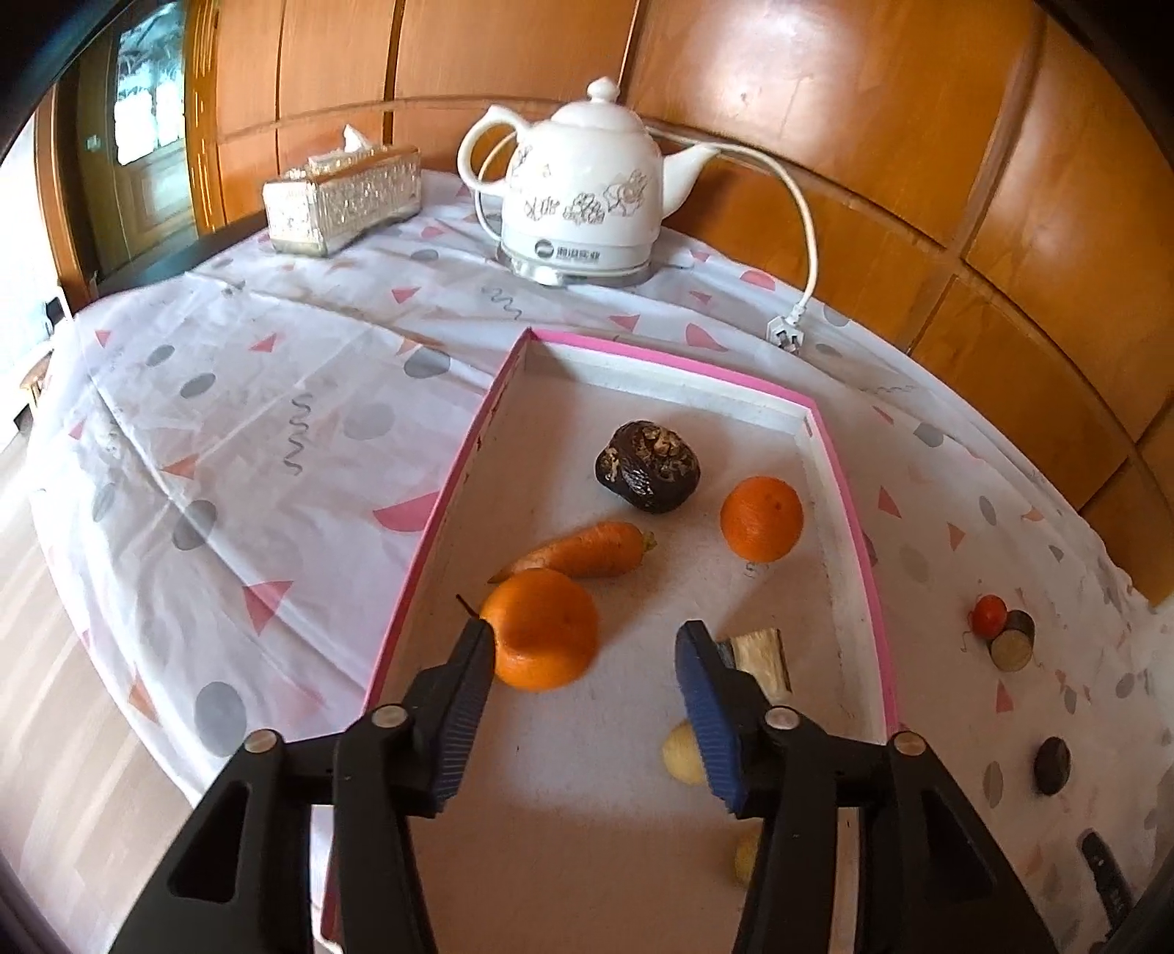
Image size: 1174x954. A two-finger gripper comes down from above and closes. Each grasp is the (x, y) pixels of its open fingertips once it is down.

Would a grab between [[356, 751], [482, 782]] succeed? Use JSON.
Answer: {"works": false, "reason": "misses"}

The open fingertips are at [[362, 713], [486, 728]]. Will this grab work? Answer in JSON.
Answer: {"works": false, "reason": "off_balance"}

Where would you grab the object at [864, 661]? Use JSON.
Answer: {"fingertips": [[442, 473], [503, 484]]}

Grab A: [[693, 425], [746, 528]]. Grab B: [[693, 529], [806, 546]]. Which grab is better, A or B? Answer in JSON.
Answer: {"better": "B", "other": "finger_hits_object"}

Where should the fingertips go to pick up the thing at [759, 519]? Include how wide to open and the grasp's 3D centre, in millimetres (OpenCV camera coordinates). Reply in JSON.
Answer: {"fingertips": [[723, 477], [779, 600]], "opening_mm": 71, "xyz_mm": [79, 11, 203]}

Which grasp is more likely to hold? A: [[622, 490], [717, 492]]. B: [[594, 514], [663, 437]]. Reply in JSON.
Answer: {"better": "B", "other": "finger_hits_object"}

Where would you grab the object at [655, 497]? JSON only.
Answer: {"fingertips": [[558, 475], [706, 459]]}

